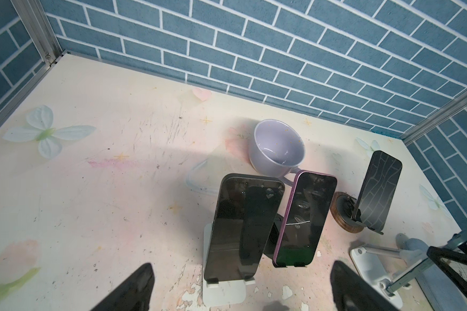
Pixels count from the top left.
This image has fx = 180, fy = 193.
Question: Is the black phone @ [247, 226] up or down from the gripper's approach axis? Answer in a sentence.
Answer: To aim directly at the black phone @ [247, 226], the end effector must shift, in its own frame, down.

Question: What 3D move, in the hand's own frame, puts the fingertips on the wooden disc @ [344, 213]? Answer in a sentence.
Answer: You'd move 24.4 cm right, 18.9 cm down and 26.0 cm forward.

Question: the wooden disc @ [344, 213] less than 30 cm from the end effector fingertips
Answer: no

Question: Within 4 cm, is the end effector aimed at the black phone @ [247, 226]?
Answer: no

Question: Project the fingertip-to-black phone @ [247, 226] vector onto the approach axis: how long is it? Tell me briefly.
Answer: Around 9.4 cm forward.

